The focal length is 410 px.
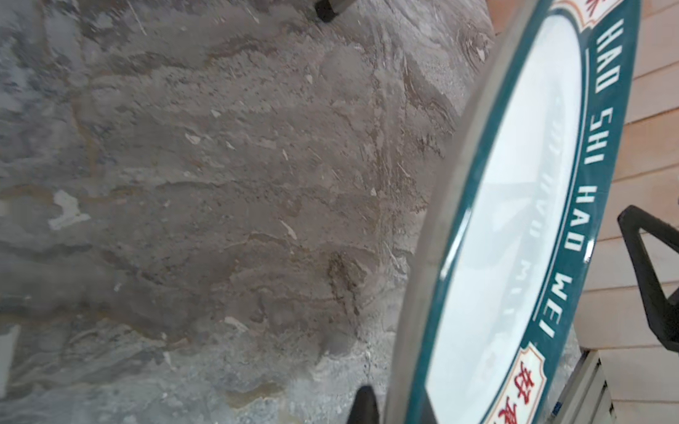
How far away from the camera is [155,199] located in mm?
198

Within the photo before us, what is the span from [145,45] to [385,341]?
211mm

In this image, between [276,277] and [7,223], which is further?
[276,277]

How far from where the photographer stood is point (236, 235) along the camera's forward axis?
0.222 metres

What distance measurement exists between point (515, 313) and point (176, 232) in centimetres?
16.1

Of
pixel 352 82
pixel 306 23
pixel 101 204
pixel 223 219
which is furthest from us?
pixel 352 82

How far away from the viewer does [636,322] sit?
1.765 ft

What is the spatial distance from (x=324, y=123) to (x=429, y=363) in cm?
22.4

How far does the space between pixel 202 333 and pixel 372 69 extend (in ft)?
0.719

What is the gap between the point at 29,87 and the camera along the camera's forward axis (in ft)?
0.570

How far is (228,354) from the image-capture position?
20.9 cm

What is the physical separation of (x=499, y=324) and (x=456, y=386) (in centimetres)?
4.0

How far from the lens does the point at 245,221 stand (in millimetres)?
227

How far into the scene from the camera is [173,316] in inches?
7.69

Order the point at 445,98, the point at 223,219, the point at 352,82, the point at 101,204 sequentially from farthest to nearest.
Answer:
the point at 445,98 > the point at 352,82 > the point at 223,219 > the point at 101,204

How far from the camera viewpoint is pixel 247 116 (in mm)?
239

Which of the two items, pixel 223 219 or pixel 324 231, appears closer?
pixel 223 219

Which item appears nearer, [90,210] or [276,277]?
[90,210]

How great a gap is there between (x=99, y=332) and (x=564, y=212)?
0.212m

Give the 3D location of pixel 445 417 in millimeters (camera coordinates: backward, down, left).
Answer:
(-149, 67, -38)

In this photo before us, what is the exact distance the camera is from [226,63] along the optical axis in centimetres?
23.5

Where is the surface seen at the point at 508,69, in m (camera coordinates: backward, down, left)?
(-0.069, -0.024, -0.030)

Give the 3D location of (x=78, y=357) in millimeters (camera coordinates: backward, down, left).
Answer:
(-171, 48, 93)
